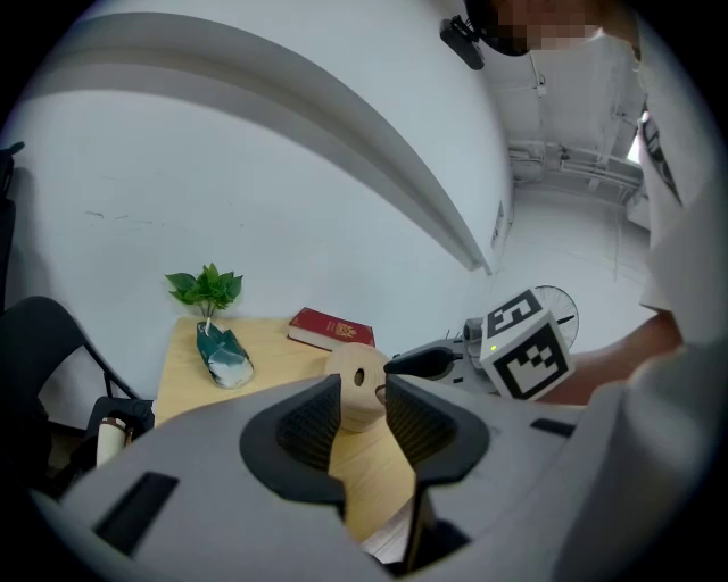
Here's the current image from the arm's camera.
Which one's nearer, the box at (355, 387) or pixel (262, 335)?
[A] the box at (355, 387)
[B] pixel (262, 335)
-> [A] the box at (355, 387)
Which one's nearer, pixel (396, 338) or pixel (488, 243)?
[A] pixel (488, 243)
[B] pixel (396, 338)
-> [B] pixel (396, 338)
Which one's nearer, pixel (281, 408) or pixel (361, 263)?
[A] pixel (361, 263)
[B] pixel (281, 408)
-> [B] pixel (281, 408)
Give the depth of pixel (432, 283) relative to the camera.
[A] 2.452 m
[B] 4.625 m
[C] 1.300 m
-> [C] 1.300 m
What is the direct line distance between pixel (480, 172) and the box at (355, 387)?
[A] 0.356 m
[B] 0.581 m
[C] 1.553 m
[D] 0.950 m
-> [C] 1.553 m
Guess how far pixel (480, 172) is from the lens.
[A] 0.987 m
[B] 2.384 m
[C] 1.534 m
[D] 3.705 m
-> [A] 0.987 m
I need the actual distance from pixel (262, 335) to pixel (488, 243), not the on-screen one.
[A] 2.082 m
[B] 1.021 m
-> [A] 2.082 m
